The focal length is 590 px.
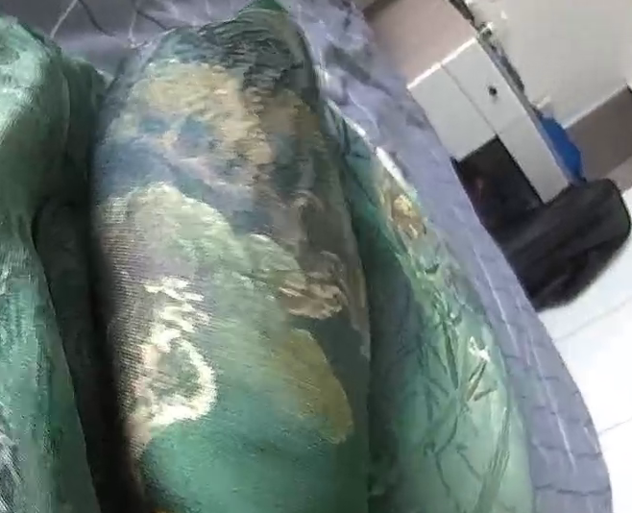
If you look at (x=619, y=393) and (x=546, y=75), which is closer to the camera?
(x=619, y=393)

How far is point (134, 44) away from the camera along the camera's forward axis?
12.91 inches

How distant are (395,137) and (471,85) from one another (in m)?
1.174

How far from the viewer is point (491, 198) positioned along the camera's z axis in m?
2.266

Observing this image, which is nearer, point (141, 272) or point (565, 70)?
point (141, 272)

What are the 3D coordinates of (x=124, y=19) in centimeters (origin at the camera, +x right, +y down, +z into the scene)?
(-10.5, -14.9, 33.0)

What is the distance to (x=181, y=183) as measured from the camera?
9.1 cm

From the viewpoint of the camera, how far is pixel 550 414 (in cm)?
66.8

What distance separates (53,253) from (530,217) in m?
2.165

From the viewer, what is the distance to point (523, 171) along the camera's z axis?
217.1 centimetres

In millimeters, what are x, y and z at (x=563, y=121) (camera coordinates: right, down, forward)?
(1213, -695, 2663)

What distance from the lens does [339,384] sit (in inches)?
3.33

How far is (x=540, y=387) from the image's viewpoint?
683 millimetres

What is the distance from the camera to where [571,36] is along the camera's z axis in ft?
7.504

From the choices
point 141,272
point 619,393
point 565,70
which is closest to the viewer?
point 141,272

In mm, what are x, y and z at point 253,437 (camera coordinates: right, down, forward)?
(-8, 24, 75)

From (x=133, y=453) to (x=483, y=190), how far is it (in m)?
2.353

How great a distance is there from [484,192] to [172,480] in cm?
234.9

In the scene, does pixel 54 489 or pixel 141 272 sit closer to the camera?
pixel 54 489

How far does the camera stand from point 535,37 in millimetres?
2272

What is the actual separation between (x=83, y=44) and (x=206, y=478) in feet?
0.892

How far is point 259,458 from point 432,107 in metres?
1.891

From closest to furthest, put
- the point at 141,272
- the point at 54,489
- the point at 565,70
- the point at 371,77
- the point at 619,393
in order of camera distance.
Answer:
the point at 54,489
the point at 141,272
the point at 371,77
the point at 619,393
the point at 565,70
